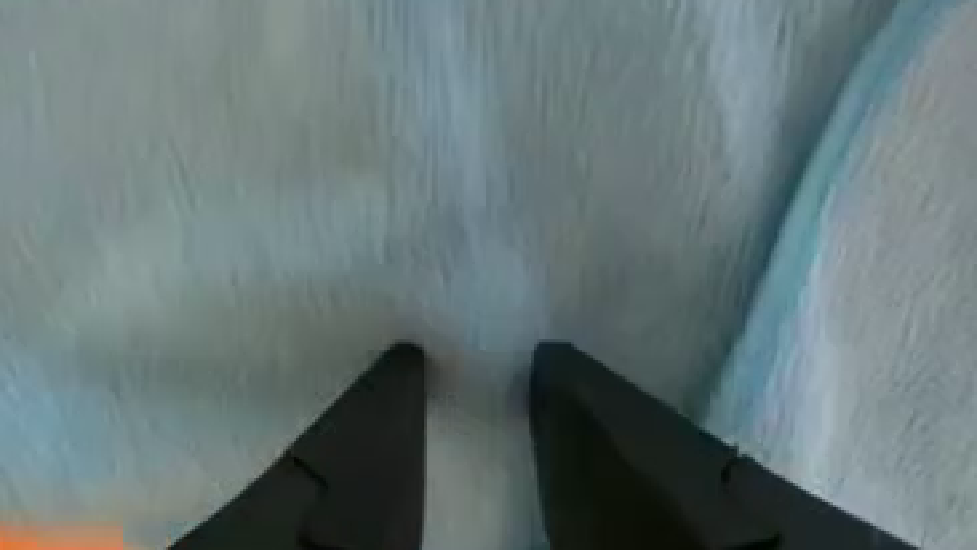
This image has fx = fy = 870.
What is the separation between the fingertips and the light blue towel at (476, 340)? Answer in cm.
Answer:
0.6 cm
